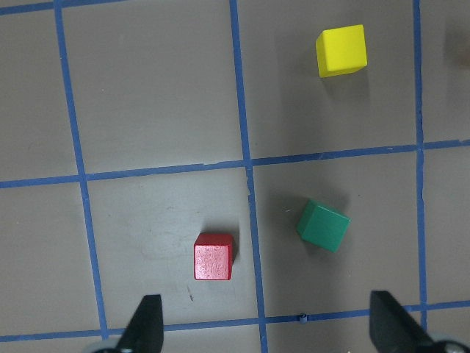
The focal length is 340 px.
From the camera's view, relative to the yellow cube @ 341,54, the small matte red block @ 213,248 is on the left.
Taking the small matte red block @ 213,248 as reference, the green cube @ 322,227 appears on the right side in the photo.
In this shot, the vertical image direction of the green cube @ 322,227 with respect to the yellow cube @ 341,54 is down.
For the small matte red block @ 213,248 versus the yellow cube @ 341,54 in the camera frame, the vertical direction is down.
